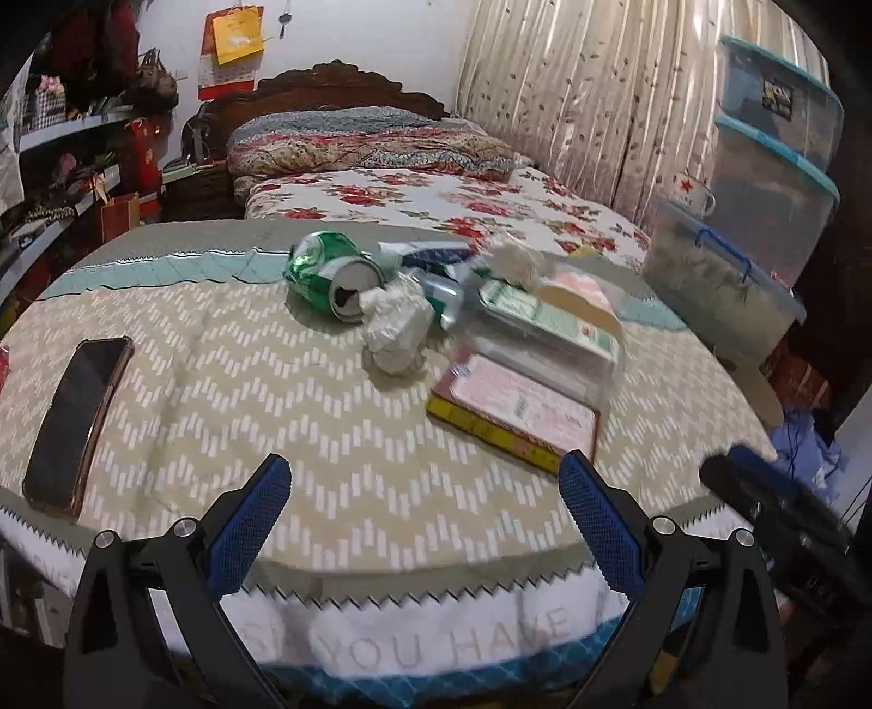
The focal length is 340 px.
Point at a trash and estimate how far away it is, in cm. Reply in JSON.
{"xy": [398, 313], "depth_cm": 23.5}
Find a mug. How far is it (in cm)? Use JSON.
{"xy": [688, 190], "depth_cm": 52.0}
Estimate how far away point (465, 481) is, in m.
0.203
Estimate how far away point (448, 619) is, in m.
0.137
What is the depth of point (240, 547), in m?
0.066
